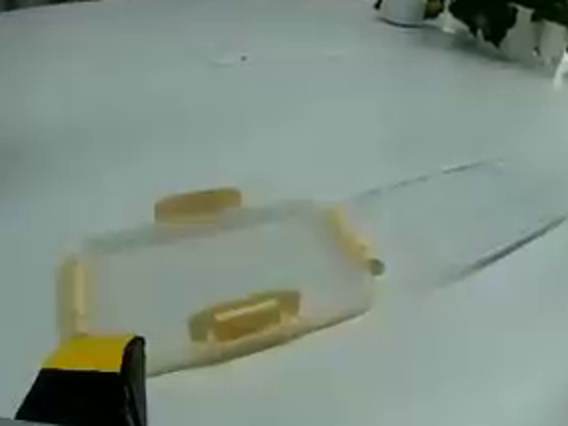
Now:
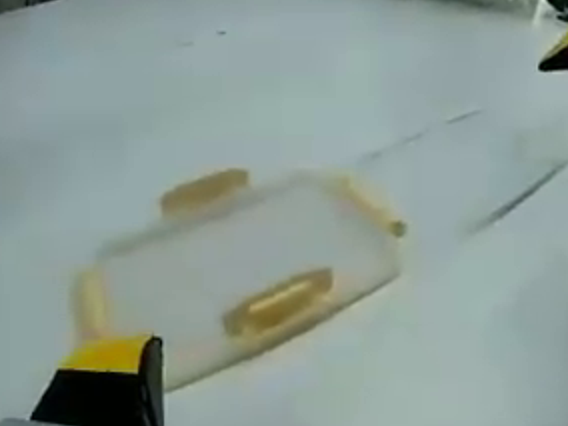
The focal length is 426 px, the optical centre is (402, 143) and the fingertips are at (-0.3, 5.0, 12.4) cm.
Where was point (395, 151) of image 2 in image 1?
[389, 192]
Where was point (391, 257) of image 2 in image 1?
[365, 291]
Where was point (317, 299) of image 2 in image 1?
[284, 319]
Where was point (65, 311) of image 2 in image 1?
[51, 288]
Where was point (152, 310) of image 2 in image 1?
[130, 306]
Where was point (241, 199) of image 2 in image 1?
[230, 217]
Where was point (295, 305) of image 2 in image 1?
[260, 321]
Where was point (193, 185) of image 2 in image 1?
[187, 196]
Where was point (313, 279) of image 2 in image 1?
[279, 299]
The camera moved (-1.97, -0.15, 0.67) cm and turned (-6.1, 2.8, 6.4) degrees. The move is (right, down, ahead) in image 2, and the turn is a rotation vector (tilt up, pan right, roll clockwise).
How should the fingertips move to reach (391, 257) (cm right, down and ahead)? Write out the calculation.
Same point in image 1: (365, 291)
Lens distortion: small
Corrected for the turn = (365, 291) rotated by (6.1, -2.8, -6.4) degrees = (359, 247)
Parallax in x = 359 - 391 = -32 px
Pixels from centre = 359 - 402 = -43 px
Depth = (focal length * move right - pixels from centre * move ahead) / parallax = (426 * (-1.97) - (-43) * 0.67) / (-32) = (-839.22 - (-28.81)) / (-32) = -810.41 / (-32) = 25.3 cm
Right of the camera = (x - centre x) * depth / focal length = (391 - 402) * 25.3 / 426 = -0.7 cm
Down from the camera = (y - centre y) * depth / focal length = (257 - 143) * 25.3 / 426 = 6.8 cm
From the fingertips = (right, down, depth) - fingertips = (-0.7, 6.8, 25.3) - (-0.3, 5.0, 12.4) = (-0.4, 1.8, 12.9) cm
Between the fingers? no
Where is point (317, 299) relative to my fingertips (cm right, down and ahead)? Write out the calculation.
Same point in image 1: (284, 319)
Lens distortion: too large to triangulate
Depth by eye ≈ 20.3 cm
Right of the camera ≈ -4.3 cm
Down from the camera ≈ 7.9 cm
From the fingertips = (right, down, depth) - fingertips = (-4.3, 7.9, 20.3) - (-0.3, 5.0, 12.4) = (-4.0, 2.9, 7.9) cm
Between the fingers? no
